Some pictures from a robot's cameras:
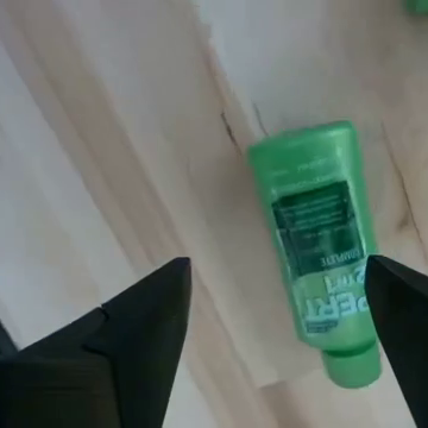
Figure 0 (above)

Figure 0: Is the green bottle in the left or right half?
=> right
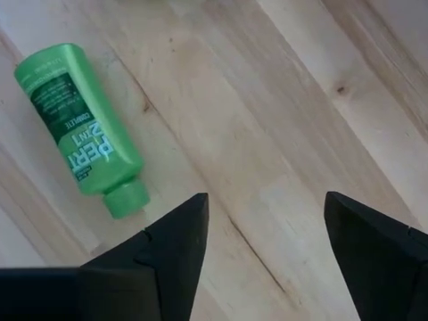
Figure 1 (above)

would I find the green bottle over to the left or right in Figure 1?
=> left
